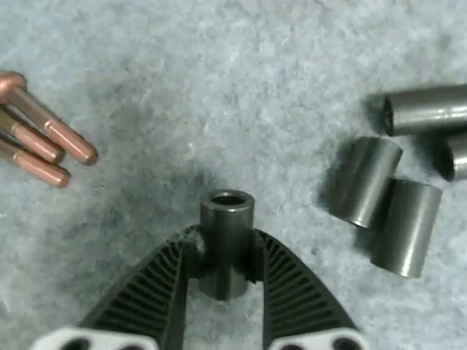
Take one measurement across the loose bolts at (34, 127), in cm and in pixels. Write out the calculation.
Physical size: about 3.5 cm
Opposite edges: (5, 157), (52, 111)
Size in pixels = sqrt((52 - 5)^2 + (157 - 111)^2) = 66 px
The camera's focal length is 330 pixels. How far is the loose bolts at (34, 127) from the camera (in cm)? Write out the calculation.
Distance = focal length * physical size / size in pixels = 330 * 3.5 / 66 = 17.5 cm
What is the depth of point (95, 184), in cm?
16.9
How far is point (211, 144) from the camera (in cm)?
15.9
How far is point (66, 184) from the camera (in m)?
0.172
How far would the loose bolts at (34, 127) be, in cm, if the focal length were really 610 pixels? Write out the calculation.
Distance = focal length * physical size / size in pixels = 610 * 3.5 / 66 = 32.3 cm
